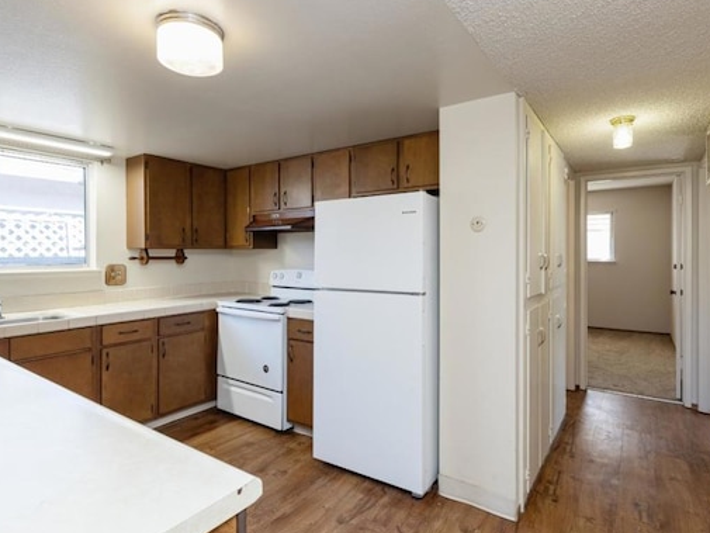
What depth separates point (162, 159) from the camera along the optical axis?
3461 millimetres

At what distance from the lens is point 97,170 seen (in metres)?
3.38

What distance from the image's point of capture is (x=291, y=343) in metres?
2.98

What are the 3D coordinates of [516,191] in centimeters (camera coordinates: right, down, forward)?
(78, -36, 200)

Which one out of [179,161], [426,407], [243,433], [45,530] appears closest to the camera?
[45,530]

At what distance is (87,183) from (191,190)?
76 centimetres

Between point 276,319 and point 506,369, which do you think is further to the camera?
point 276,319

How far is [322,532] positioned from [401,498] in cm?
47

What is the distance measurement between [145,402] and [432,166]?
257cm

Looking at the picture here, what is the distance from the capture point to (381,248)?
89.8 inches

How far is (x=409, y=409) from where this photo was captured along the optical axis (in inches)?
85.8

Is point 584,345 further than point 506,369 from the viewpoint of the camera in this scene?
Yes

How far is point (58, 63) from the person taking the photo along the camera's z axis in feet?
6.00

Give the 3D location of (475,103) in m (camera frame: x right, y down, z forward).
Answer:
(0.62, -0.83, 2.13)

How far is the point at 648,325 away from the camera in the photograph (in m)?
6.31

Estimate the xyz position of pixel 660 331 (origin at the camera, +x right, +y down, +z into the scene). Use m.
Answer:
(4.71, 1.00, 6.25)

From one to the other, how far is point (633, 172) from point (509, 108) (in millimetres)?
2281

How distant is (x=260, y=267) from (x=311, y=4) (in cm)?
303

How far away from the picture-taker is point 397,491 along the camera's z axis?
2241 millimetres

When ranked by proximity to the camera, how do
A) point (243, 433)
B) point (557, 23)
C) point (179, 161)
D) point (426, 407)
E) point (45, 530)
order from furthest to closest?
point (179, 161) > point (243, 433) > point (426, 407) > point (557, 23) > point (45, 530)

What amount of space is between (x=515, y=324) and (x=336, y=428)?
48.2 inches

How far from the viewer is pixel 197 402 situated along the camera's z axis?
3.34 m
